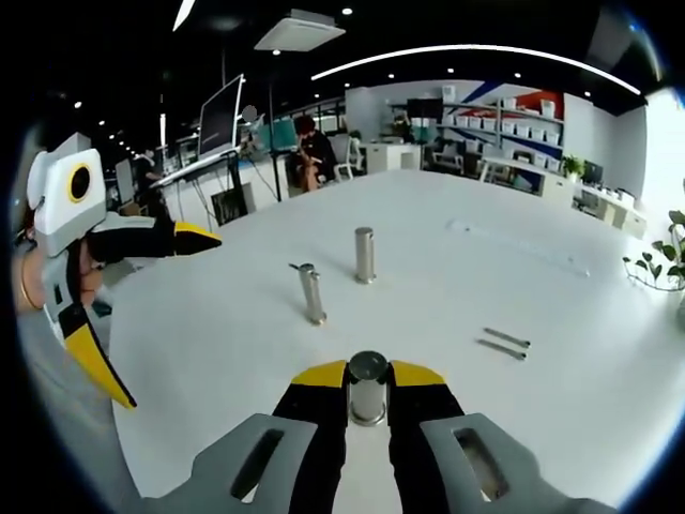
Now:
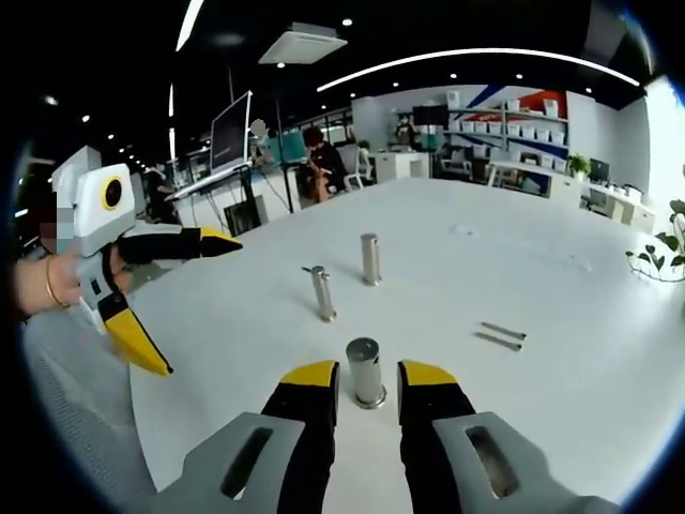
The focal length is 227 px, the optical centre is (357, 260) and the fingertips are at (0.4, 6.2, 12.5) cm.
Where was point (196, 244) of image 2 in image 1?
[170, 240]
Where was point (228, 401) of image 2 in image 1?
[213, 415]
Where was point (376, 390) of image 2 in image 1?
[377, 408]
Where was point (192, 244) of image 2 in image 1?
[166, 240]
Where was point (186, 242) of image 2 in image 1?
[160, 238]
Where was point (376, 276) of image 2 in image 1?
[370, 274]
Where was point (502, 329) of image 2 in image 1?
[505, 336]
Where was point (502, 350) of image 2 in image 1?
[506, 358]
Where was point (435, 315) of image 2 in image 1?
[434, 318]
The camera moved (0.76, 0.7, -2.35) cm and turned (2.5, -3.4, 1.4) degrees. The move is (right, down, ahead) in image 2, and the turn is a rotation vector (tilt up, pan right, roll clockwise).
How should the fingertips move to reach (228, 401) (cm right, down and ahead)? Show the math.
Same point in image 1: (213, 415)
Lens distortion: too large to triangulate
Estimated depth ≈ 14.7 cm
Right of the camera ≈ -11.4 cm
Down from the camera ≈ 12.4 cm
Offset = (right, down, depth) - fingertips = (-11.4, 12.4, 14.7) - (0.4, 6.2, 12.5) = (-11.8, 6.2, 2.2) cm
Between the fingers? no
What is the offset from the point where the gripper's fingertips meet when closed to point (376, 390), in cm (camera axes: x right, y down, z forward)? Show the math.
Same point in image 1: (377, 408)
Lens distortion: too large to triangulate
Estimated depth ≈ 13.6 cm
Right of the camera ≈ 1.3 cm
Down from the camera ≈ 8.8 cm
Offset = (right, down, depth) - fingertips = (1.3, 8.8, 13.6) - (0.4, 6.2, 12.5) = (0.9, 2.6, 1.1) cm
Between the fingers? no
